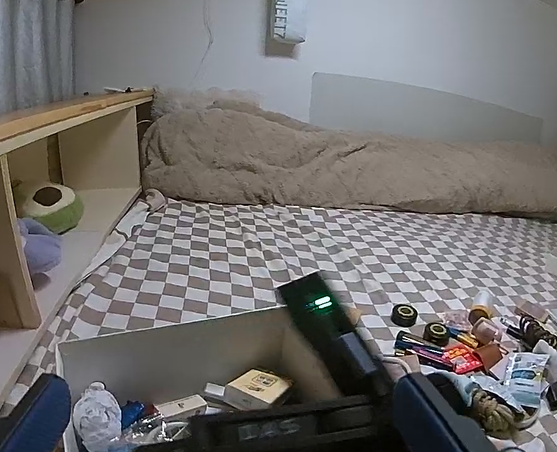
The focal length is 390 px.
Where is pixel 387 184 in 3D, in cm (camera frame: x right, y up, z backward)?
(35.2, 13.8, -120.9)

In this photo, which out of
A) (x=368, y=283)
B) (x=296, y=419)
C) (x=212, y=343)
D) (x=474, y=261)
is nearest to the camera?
(x=296, y=419)

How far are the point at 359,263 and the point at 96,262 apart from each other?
0.555 metres

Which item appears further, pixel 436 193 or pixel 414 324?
pixel 436 193

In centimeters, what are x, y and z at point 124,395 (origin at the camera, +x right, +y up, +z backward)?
(-16.4, -18.2, -36.3)

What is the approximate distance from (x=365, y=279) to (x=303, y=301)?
2.023 ft

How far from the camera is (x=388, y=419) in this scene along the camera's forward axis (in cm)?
14.2

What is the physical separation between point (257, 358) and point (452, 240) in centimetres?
78.6

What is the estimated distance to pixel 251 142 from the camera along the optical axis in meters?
1.136

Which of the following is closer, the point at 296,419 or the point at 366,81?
the point at 296,419

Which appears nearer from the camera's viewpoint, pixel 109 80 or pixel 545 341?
pixel 545 341

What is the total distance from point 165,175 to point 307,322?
96.2 cm

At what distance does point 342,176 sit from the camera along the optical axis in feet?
3.917

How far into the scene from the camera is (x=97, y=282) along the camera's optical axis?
0.622 m

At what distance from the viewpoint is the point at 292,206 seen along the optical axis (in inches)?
45.14

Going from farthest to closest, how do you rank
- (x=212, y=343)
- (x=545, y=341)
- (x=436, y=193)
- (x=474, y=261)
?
(x=436, y=193), (x=474, y=261), (x=545, y=341), (x=212, y=343)

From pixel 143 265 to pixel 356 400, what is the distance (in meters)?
0.635

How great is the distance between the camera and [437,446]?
3.09 inches

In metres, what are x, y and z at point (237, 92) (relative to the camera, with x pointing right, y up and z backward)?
(-0.132, 0.472, -1.301)

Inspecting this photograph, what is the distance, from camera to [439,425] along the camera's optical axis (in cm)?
8.0

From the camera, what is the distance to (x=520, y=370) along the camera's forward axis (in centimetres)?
47.3

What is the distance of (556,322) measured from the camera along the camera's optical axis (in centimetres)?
66.0

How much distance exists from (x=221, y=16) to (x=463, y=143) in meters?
1.015
